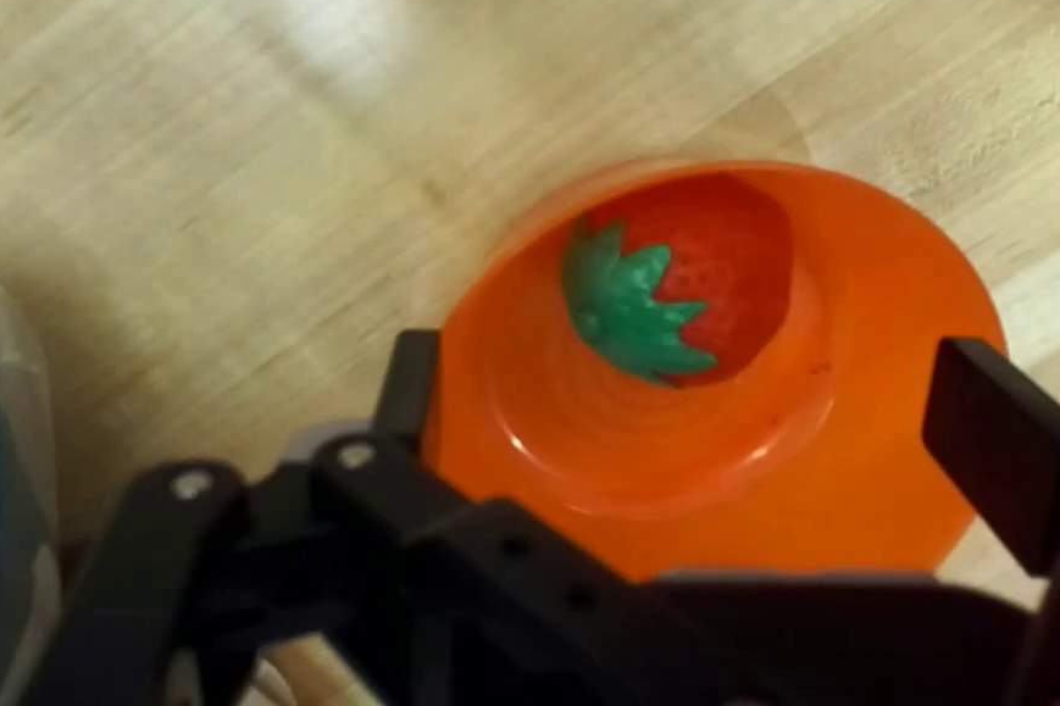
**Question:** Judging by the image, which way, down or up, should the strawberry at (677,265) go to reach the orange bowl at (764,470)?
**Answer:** down

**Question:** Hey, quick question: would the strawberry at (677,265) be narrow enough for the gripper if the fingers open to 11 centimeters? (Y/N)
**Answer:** Y

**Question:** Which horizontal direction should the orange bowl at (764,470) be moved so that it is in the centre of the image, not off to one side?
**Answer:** left

